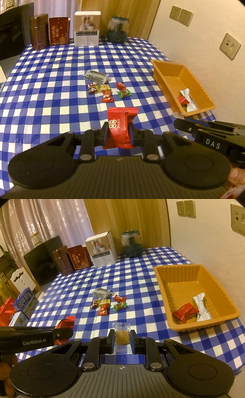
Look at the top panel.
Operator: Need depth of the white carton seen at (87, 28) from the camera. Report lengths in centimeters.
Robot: Around 49.3 centimeters.
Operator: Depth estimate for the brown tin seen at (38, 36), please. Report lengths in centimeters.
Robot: Roughly 42.9 centimeters.
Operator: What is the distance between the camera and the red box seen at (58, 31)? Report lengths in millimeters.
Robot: Its depth is about 474 millimeters.
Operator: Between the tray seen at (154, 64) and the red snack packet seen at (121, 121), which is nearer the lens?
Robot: That would be the red snack packet.
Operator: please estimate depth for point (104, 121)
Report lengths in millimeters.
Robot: About 305 millimeters.
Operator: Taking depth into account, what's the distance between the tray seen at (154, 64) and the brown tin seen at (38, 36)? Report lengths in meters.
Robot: Looks like 0.603 meters.
